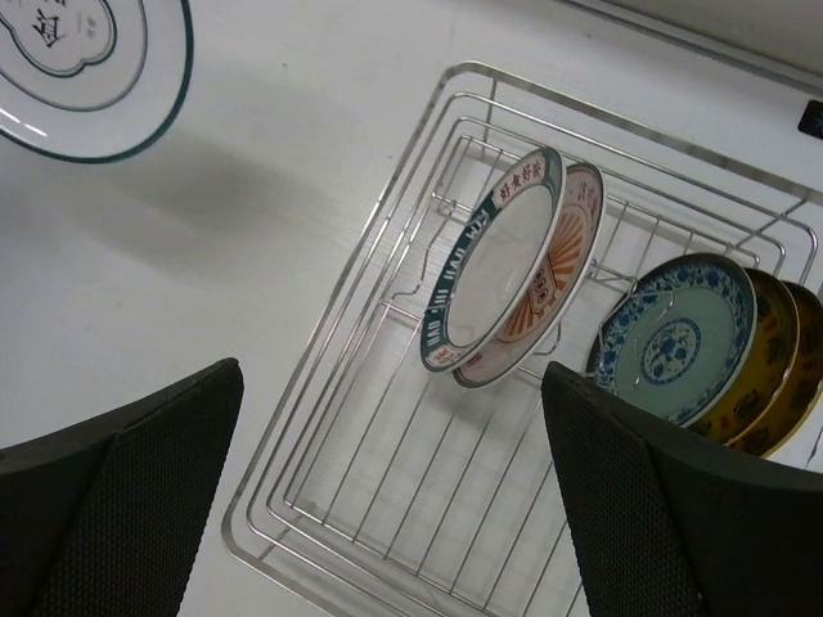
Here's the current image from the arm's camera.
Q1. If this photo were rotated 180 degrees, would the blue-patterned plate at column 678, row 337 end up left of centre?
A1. yes

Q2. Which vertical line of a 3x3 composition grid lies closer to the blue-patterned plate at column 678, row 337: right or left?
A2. right

